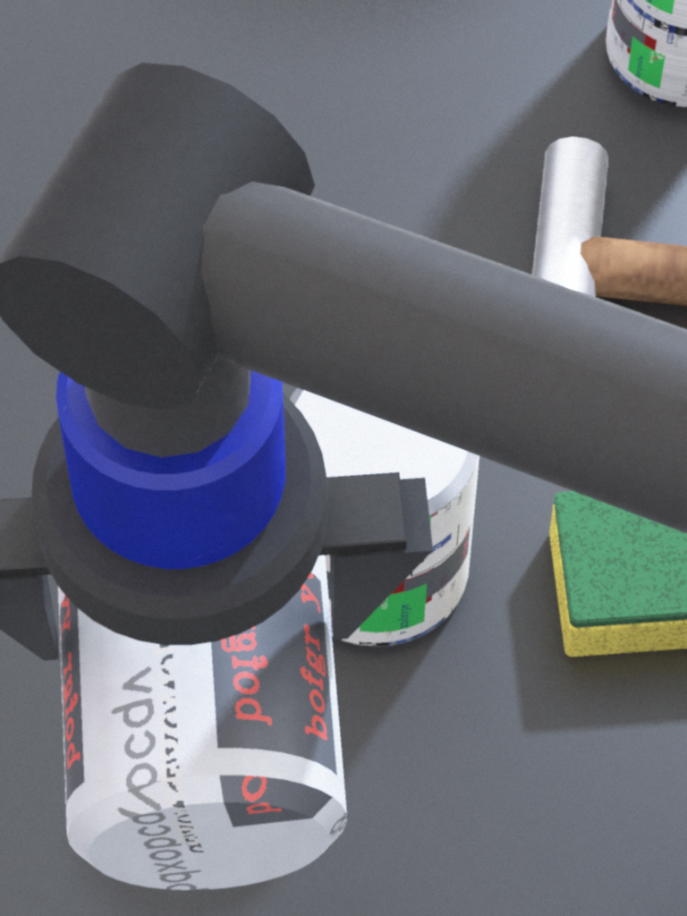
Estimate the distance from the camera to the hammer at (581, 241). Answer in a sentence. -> By my estimate, the hammer at (581, 241) is 119.3cm from the camera.
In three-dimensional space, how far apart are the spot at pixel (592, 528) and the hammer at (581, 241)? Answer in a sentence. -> A string stretched from the spot at pixel (592, 528) to the hammer at (581, 241) would measure 13.8cm.
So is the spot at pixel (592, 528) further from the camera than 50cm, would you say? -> Yes.
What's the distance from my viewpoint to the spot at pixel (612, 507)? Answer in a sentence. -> Along the camera's viewing axis, the spot at pixel (612, 507) is 112.4cm out.
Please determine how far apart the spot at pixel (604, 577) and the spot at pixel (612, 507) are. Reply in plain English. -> Straight-line distance, the spot at pixel (604, 577) to the spot at pixel (612, 507): 3.1cm.
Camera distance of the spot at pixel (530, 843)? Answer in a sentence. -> The camera is separated from the spot at pixel (530, 843) by 109.2cm.
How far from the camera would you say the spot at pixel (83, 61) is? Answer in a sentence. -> The camera is separated from the spot at pixel (83, 61) by 126.8cm.
